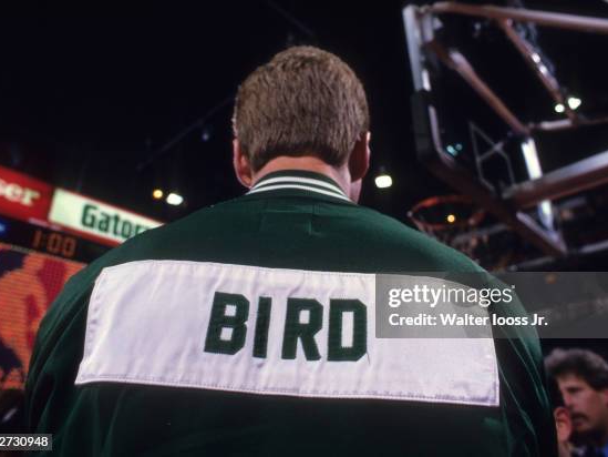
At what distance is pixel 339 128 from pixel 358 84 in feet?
0.63

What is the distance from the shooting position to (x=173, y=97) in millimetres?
6245

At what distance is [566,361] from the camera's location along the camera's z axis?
10.7 ft

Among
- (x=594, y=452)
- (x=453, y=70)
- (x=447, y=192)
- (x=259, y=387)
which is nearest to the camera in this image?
(x=259, y=387)

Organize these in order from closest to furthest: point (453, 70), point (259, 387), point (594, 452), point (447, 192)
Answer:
1. point (259, 387)
2. point (594, 452)
3. point (453, 70)
4. point (447, 192)

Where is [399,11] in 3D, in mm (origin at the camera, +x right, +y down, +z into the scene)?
(1033, -2347, 5256)

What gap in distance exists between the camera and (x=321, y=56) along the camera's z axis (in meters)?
1.26

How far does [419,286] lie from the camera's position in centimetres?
86

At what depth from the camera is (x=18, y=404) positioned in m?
2.69

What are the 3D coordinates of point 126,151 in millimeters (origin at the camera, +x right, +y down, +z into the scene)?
(-2678, -1164, 7423)

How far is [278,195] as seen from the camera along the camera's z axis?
96 centimetres

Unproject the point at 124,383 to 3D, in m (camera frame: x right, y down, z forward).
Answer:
(-0.28, 0.24, 0.77)

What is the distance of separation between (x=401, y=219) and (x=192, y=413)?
9.02 metres

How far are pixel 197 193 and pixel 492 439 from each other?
324 inches

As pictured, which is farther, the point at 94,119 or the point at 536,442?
the point at 94,119

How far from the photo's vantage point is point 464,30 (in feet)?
13.0

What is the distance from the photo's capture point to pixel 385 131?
748 centimetres

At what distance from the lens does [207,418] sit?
74cm

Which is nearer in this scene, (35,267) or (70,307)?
(70,307)

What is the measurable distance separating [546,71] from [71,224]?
4.29 meters

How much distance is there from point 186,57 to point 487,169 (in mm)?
3620

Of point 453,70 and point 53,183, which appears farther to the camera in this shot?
point 53,183

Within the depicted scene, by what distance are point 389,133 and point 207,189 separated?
3289 millimetres
